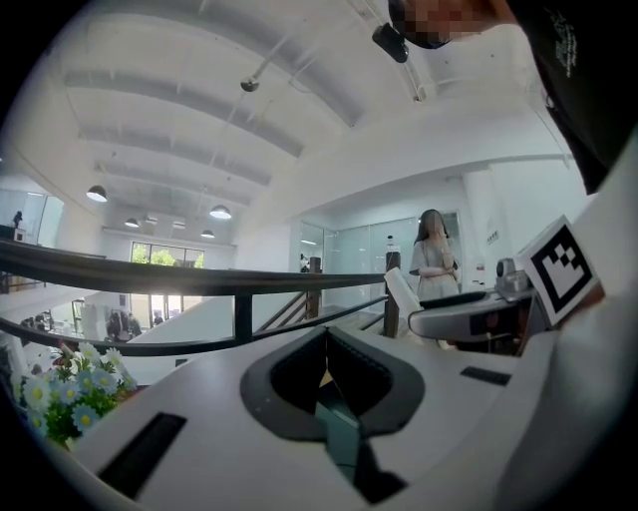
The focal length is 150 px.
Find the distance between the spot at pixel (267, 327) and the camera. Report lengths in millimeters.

1953

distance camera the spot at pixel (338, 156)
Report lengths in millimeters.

2448

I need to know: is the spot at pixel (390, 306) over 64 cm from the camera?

Yes.

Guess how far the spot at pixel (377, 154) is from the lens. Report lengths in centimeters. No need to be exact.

191

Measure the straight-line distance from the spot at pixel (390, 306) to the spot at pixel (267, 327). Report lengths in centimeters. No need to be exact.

166

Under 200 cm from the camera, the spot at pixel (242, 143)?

No.

